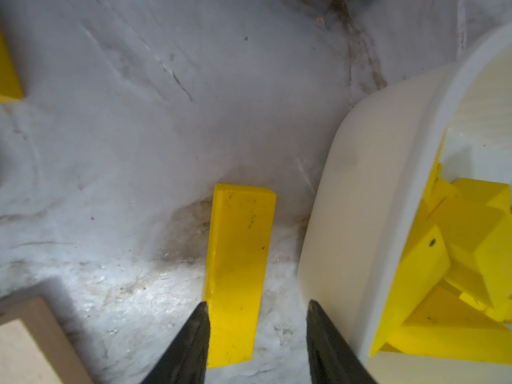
- What horizontal direction, left or right, takes the white bin at (499,144) to the small yellow block at (243,205) in this picture?
Options: right | left
- left
- From the camera's point of view, does the small yellow block at (243,205) need to move closer or farther to get to the white bin at (499,144)?
Options: closer | farther
- farther
- is the white bin at (499,144) down or up from the small yellow block at (243,205) in the photo? one word answer
Options: down | up
- up
